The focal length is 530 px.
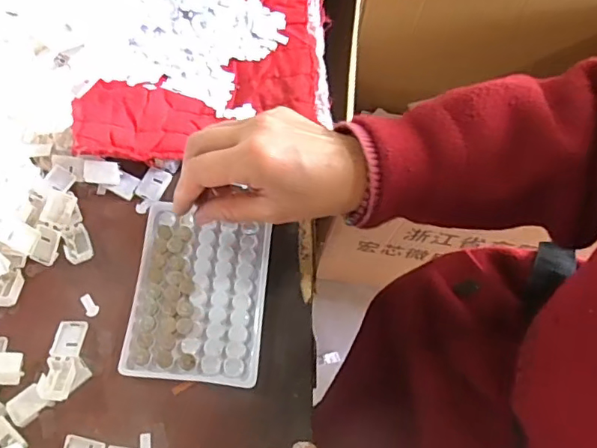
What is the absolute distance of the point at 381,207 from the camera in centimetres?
33.6

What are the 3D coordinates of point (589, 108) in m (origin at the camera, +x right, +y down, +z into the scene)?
(0.188, -0.075, 0.355)

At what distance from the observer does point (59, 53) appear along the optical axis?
43.5 cm

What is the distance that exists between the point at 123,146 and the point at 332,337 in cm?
83.0

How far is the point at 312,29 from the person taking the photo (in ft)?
1.565

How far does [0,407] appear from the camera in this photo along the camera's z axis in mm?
339

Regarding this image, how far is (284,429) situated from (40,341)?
182 mm

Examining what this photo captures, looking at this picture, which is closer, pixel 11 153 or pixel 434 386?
pixel 11 153

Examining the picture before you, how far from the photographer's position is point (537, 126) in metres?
0.337

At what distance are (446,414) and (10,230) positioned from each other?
14.12 inches

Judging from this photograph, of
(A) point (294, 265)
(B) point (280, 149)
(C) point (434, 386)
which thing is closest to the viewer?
(B) point (280, 149)

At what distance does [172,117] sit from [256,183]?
0.452 feet

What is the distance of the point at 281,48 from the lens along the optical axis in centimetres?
46.4

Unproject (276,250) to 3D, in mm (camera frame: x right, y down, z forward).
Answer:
(-16, 20, 391)

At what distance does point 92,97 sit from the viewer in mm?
412

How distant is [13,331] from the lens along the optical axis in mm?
363

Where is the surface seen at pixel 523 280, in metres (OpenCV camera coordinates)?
(0.185, 0.047, 0.451)

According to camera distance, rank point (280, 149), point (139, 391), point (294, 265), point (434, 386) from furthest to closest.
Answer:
point (434, 386), point (294, 265), point (139, 391), point (280, 149)

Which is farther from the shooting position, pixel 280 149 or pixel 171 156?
pixel 171 156

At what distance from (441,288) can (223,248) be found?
0.210 meters

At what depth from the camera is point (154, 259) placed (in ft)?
1.255

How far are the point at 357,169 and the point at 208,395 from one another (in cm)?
17.9

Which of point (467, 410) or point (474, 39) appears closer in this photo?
point (467, 410)
